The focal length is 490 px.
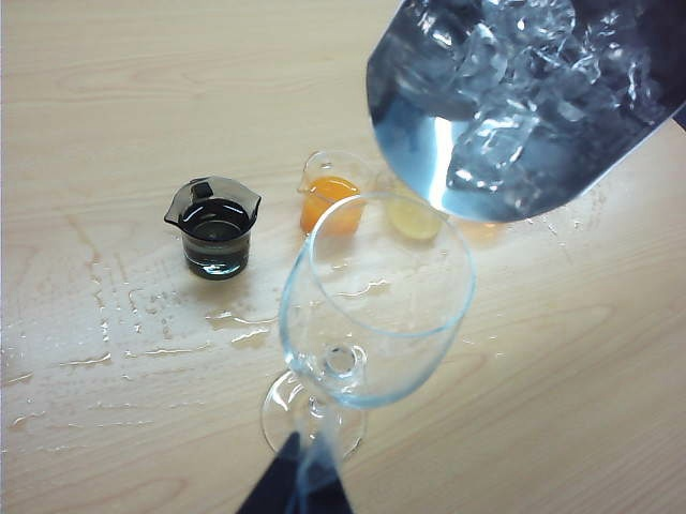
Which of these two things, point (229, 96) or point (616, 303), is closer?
point (616, 303)

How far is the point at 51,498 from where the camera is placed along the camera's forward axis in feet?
0.928

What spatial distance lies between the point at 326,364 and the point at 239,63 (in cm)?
35.8

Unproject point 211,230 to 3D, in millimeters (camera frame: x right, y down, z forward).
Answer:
(-101, -20, 349)

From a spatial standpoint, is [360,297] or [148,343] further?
[360,297]

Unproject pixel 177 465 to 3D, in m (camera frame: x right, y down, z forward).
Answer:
(-0.110, 0.130, 0.307)

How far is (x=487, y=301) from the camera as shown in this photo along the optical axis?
1.406ft

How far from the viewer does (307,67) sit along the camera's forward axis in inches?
21.99

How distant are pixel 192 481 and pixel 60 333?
0.138m

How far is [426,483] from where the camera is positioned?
1.090 feet

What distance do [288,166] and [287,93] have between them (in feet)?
0.352

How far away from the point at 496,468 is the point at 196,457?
206mm

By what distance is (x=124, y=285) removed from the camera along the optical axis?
366mm

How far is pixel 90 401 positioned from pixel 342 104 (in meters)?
0.378

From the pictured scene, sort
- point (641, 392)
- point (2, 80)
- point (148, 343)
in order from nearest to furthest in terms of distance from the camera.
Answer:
point (148, 343), point (641, 392), point (2, 80)

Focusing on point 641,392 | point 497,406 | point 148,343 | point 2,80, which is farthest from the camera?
point 2,80

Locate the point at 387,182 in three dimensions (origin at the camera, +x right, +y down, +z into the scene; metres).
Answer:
(0.035, -0.076, 0.483)

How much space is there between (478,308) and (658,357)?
0.553ft

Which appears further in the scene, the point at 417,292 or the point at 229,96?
the point at 229,96

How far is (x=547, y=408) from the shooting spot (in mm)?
383

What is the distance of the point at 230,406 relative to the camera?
33.3cm

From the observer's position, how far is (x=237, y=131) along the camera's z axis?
0.480 m

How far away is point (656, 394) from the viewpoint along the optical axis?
411 mm
